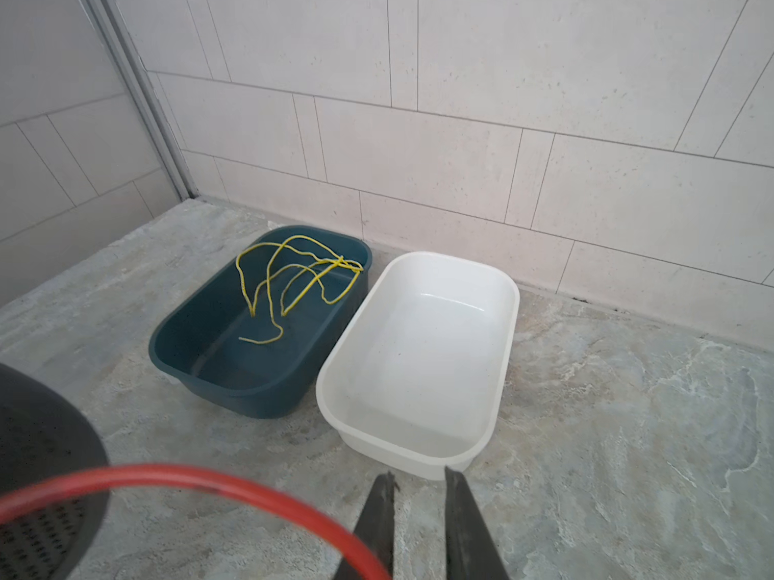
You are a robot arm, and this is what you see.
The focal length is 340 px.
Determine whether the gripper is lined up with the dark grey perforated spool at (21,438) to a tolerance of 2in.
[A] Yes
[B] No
B
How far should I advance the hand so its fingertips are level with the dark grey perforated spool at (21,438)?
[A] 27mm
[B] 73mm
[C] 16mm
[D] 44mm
C
